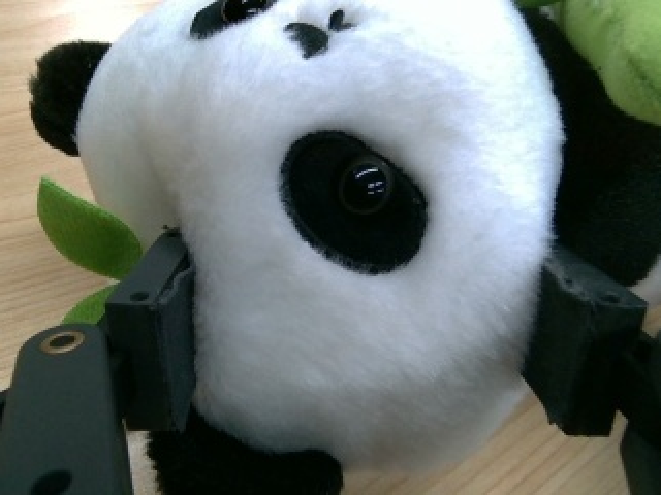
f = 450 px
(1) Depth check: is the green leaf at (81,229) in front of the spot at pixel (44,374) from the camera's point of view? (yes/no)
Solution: no
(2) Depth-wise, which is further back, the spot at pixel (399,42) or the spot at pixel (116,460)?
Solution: the spot at pixel (399,42)
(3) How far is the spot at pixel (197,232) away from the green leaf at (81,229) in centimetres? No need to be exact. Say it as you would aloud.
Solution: four centimetres
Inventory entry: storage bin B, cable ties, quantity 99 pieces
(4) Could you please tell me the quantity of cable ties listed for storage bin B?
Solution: 99 pieces
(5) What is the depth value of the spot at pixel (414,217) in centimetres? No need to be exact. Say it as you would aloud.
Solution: eight centimetres
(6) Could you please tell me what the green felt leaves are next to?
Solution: The green felt leaves are next to the plush panda's head.
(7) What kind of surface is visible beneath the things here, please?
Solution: A light wood-grain surface
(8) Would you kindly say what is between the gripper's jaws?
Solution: The gripper's jaws are around the head of a plush panda.
